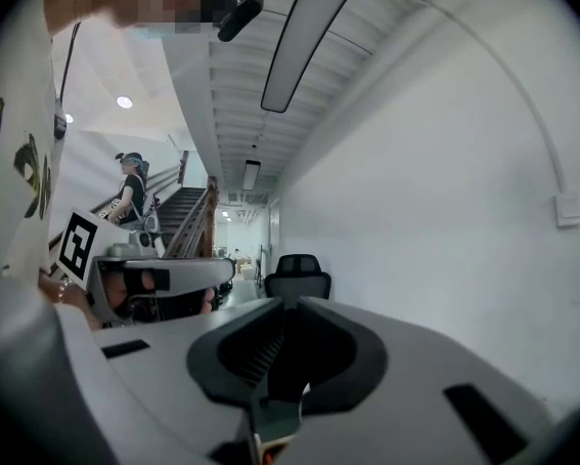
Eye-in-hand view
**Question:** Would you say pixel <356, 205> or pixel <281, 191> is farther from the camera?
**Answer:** pixel <281, 191>

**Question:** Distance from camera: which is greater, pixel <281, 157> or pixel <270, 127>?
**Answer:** pixel <281, 157>

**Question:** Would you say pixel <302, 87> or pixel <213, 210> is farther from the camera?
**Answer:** pixel <213, 210>

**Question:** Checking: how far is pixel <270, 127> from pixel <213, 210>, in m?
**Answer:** 1.62 m

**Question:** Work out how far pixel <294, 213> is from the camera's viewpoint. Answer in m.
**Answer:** 2.06 m

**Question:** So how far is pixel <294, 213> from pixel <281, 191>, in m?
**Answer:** 0.84 m

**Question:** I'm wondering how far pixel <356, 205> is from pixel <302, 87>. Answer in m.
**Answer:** 1.15 m

